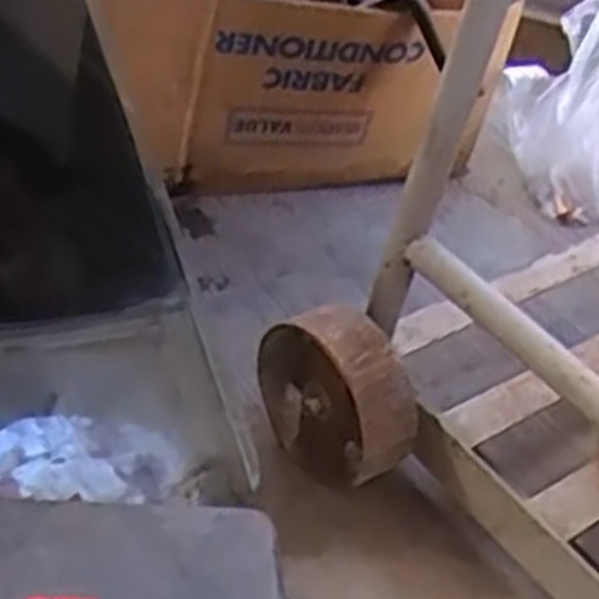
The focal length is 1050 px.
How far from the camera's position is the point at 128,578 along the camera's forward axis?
2.198 ft

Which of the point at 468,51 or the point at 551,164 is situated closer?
the point at 468,51

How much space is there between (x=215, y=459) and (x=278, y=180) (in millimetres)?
400

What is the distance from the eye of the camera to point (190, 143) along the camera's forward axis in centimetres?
102.0

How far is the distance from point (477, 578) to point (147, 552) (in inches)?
10.52

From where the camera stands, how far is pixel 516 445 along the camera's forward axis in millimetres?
935

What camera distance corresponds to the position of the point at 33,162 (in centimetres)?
136.5

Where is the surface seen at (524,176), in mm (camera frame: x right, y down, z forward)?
(245, -135, 1158)

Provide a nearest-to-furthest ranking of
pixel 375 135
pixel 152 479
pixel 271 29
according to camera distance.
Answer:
pixel 152 479 < pixel 271 29 < pixel 375 135

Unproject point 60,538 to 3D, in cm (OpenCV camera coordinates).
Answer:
(-15.5, 15.5, 68.1)

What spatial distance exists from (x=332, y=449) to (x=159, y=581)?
0.700 feet

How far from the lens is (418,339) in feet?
2.865

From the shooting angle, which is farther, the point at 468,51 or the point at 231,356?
the point at 231,356

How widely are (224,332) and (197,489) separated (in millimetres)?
202

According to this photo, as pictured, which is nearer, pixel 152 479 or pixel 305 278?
pixel 152 479

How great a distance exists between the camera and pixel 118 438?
2.692 feet

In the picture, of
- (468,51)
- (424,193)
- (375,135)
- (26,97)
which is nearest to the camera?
(468,51)

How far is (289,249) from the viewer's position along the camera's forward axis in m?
1.055

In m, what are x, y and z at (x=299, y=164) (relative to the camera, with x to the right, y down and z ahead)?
(0.000, -0.139, 1.079)

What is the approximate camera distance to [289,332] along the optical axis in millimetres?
821

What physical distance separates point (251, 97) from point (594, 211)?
0.418 metres

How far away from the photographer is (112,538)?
69.2 centimetres

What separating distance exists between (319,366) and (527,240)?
0.435 m
